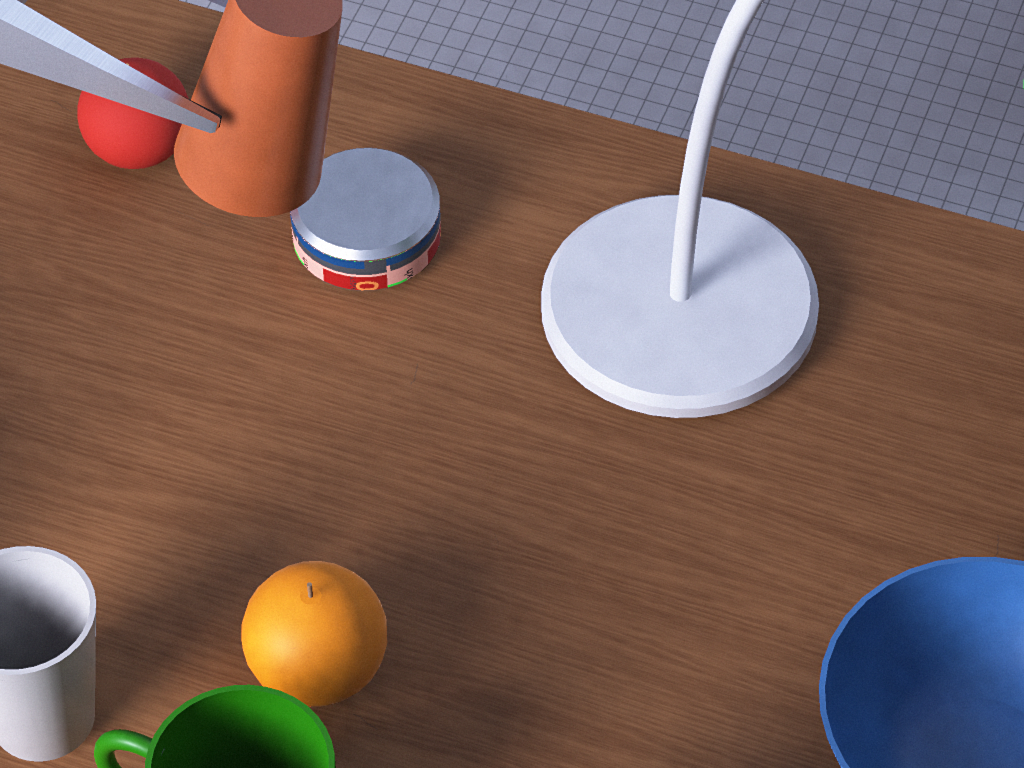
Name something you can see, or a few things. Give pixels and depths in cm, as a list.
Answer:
- cup [264,106]: 148.7 cm

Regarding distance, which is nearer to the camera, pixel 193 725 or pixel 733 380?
pixel 193 725

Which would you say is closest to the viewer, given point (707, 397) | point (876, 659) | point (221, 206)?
point (221, 206)

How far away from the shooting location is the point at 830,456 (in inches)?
68.82

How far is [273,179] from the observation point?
1.52 m

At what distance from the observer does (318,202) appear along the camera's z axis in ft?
5.96

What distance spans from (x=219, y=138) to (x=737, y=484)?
15.15 inches

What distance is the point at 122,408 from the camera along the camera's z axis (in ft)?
5.81

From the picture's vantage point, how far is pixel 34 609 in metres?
1.62

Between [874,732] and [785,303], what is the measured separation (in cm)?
27.8

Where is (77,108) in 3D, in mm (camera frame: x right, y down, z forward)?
(-252, -160, 1864)

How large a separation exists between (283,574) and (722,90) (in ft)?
1.09

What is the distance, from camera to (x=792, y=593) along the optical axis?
66.65 inches

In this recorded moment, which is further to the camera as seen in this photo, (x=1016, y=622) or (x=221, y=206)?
(x=1016, y=622)

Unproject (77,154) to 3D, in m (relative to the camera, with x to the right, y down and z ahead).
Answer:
(-0.255, -0.135, 1.888)

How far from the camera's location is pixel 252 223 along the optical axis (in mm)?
1854

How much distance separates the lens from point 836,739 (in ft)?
5.20

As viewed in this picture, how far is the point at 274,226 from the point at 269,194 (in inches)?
12.83
